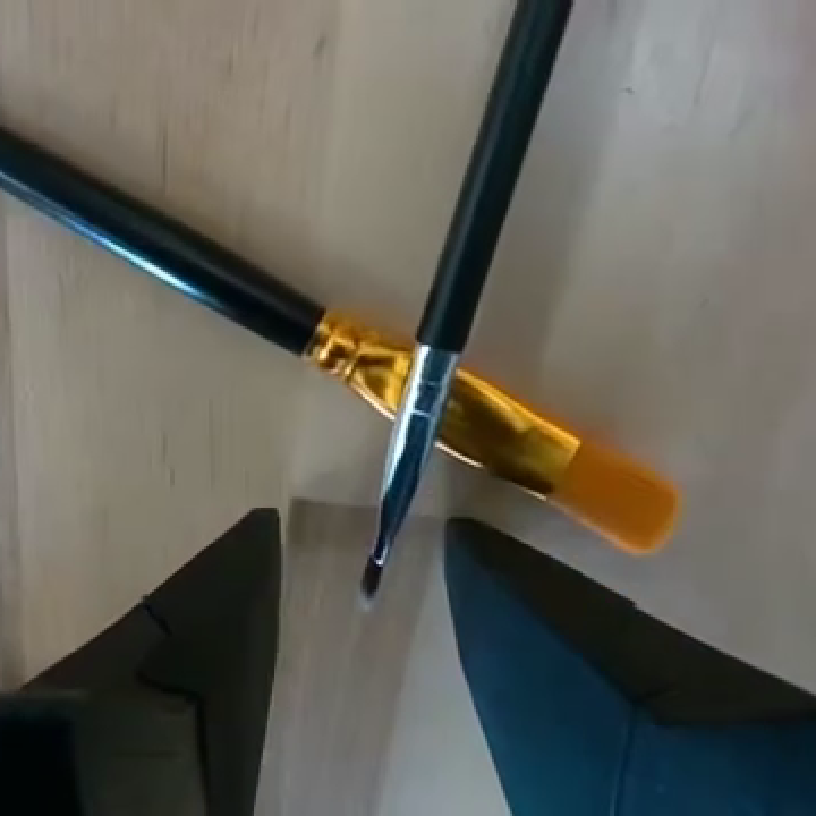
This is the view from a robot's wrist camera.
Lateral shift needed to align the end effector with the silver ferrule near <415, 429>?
0.5 centimetres right
